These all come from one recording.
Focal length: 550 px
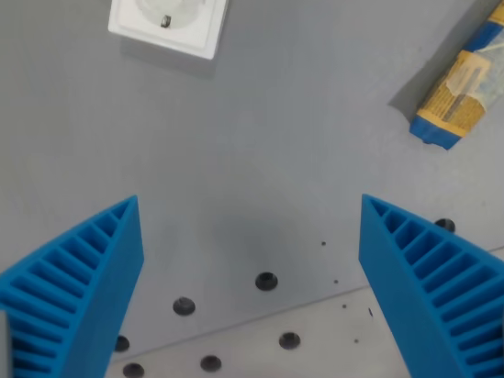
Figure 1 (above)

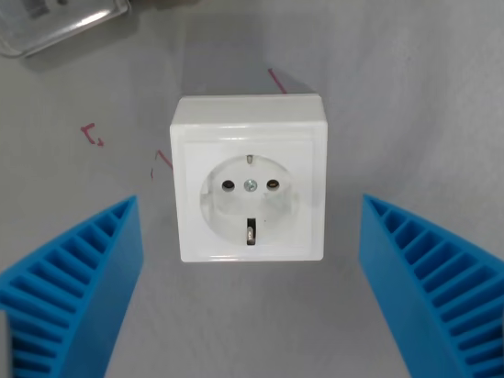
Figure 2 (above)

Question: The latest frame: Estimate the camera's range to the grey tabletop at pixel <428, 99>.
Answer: 25cm.

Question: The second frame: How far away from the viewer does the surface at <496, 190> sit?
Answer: 27cm.

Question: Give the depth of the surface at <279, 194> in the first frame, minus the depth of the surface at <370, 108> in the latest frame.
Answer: 16cm.

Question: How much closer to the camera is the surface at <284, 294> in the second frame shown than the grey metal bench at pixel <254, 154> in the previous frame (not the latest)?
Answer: 10cm.

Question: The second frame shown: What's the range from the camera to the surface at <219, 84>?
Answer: 25cm.

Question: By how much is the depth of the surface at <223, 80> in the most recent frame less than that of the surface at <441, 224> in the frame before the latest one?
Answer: 17cm.

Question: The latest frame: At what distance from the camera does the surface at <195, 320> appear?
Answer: 30cm.

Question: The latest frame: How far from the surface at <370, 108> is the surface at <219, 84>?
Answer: 7cm.

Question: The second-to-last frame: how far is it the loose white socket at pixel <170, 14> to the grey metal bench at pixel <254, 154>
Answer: 12cm.

